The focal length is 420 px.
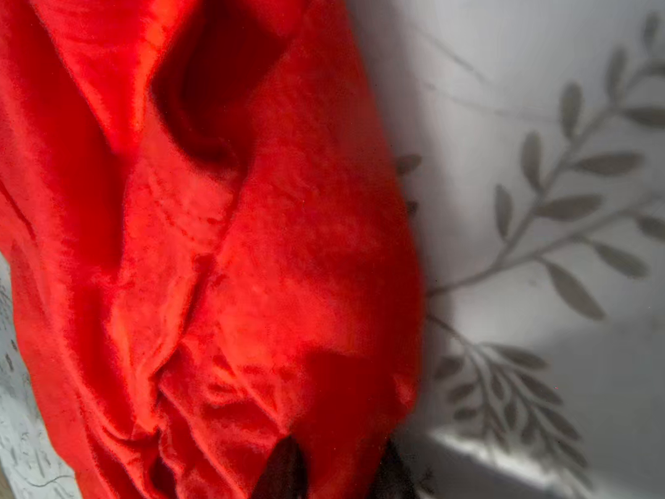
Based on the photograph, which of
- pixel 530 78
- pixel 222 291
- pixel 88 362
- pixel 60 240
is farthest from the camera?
pixel 88 362

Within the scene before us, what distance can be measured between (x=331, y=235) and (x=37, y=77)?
0.273 ft

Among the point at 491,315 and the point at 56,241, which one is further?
the point at 56,241

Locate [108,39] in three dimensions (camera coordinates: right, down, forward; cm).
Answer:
(-4.4, -3.9, 8.0)

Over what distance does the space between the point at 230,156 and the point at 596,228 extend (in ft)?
0.194

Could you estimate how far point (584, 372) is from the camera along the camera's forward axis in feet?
0.219

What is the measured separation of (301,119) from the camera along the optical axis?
6.6cm

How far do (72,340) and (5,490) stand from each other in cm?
54.1

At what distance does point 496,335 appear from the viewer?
0.074 metres

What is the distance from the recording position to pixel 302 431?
0.083m

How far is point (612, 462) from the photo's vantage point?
0.068m

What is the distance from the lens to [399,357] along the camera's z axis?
0.257 ft

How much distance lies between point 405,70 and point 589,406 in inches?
2.33

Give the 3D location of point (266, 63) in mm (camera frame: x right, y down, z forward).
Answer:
(-11, -30, 69)

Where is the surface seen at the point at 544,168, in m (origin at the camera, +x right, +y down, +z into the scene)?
(0.032, -0.012, 0.061)

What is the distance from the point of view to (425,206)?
7.5 centimetres

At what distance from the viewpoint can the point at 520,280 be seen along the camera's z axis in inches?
2.70

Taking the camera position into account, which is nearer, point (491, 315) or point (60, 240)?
point (491, 315)

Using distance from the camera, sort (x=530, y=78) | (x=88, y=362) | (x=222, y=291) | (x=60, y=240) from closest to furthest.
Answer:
(x=530, y=78), (x=222, y=291), (x=60, y=240), (x=88, y=362)

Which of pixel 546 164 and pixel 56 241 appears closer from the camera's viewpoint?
pixel 546 164

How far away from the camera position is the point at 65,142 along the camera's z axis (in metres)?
0.103

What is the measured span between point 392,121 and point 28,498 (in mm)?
540

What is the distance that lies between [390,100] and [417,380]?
0.164ft
